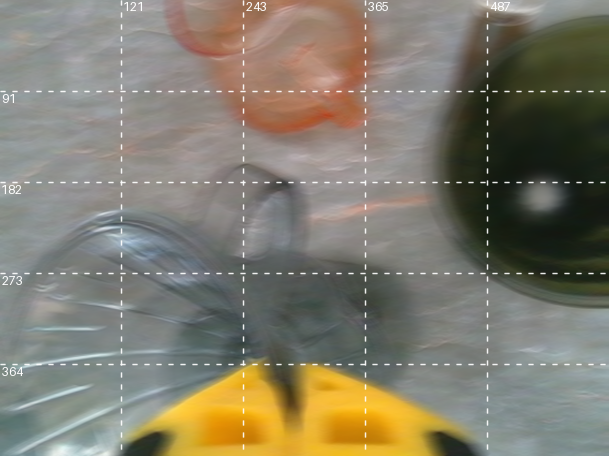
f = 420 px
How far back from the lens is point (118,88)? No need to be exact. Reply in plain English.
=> Maybe 13 inches.
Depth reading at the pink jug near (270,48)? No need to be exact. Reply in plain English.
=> Maybe 8 inches.
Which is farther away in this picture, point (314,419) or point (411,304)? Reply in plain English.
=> Farther: point (411,304)
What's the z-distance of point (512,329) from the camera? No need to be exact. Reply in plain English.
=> I'd estimate 9 inches.
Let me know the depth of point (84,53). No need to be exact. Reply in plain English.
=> Close to 14 inches.
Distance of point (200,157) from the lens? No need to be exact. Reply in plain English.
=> About 12 inches from the camera.
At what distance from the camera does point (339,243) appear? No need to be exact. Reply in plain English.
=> The camera is 10 inches from point (339,243).
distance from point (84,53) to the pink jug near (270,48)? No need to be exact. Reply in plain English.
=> The distance is about 10 inches.
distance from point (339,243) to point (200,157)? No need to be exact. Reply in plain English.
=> Approximately 5 inches.
